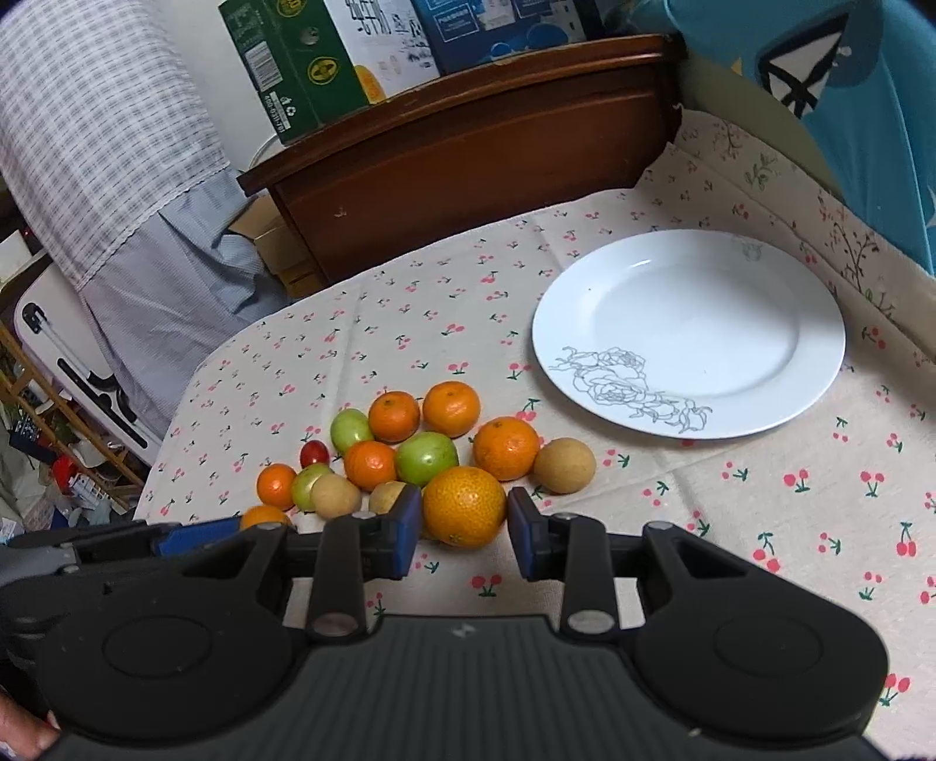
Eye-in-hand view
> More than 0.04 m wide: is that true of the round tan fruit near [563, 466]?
Nope.
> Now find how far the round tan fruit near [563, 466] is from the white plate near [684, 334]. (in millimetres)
123 mm.
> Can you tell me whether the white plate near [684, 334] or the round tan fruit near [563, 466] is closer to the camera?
The round tan fruit.
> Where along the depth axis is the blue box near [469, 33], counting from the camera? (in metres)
0.47 m.
